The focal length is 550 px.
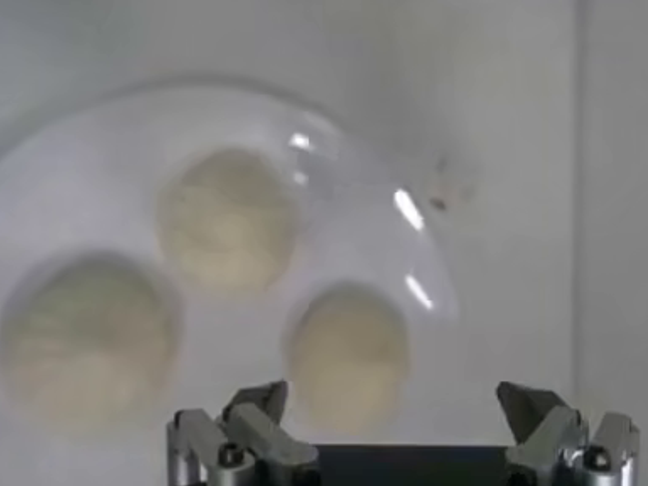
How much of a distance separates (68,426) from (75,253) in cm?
9.2

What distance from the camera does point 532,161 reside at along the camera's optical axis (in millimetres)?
470

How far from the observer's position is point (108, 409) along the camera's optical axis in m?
0.31

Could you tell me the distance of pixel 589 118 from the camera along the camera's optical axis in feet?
1.64

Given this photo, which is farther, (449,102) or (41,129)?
(449,102)

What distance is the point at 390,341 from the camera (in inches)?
15.09

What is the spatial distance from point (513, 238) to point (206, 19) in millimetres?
285

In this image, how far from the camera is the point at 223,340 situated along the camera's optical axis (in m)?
0.34

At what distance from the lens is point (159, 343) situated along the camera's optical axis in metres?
0.33

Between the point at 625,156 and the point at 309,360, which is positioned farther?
the point at 625,156

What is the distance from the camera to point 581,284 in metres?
0.47

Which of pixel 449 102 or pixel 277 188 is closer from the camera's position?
pixel 277 188

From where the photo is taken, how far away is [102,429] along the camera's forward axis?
30.7 cm

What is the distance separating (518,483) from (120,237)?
256 mm

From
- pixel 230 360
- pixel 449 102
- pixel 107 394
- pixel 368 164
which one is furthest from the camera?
pixel 449 102

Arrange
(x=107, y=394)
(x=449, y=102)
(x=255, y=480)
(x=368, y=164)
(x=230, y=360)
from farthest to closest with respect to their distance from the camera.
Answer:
(x=449, y=102), (x=368, y=164), (x=230, y=360), (x=107, y=394), (x=255, y=480)

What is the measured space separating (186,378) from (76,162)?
13.5 centimetres

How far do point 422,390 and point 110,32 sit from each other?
307mm

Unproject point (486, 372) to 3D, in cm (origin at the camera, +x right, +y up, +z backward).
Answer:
(12.8, -10.1, -42.1)

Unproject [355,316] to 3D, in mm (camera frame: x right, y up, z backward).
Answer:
(22, -50, -376)

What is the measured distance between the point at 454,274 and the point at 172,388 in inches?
8.69

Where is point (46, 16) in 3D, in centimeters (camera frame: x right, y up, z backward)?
(-15.7, 12.9, -33.0)

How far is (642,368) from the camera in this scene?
0.40m
